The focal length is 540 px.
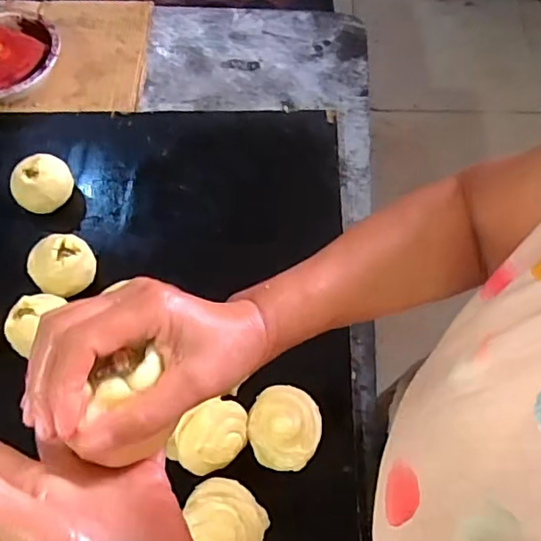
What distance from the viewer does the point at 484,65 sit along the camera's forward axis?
186.4 cm

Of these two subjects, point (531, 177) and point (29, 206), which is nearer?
point (531, 177)

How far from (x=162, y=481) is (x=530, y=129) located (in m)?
1.816

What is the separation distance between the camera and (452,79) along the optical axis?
182.0 cm

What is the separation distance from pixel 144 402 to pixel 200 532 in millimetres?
326

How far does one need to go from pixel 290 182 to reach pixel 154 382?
545 mm

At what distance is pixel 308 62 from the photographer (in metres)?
0.890

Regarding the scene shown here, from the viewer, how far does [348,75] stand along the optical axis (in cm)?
88.3

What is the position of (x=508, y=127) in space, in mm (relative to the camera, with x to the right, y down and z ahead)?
(781, -468, 1761)

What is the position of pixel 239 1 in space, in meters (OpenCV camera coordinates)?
(-0.069, -0.595, 1.180)

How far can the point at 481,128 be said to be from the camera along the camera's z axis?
1758 millimetres

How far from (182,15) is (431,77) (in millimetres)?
1144

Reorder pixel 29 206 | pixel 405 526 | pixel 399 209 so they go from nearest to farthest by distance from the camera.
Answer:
pixel 405 526
pixel 399 209
pixel 29 206

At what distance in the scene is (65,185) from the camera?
72.2 cm

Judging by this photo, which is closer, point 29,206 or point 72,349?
point 72,349

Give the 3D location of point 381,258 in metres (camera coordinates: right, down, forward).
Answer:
(0.075, -0.008, 0.362)

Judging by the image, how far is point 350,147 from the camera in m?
0.808

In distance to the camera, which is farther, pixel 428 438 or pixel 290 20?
pixel 290 20

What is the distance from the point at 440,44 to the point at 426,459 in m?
1.926

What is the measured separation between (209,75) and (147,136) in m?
0.164

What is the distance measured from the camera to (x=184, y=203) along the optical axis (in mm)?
756

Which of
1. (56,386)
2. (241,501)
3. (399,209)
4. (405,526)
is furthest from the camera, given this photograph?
(241,501)

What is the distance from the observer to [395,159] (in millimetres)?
1710
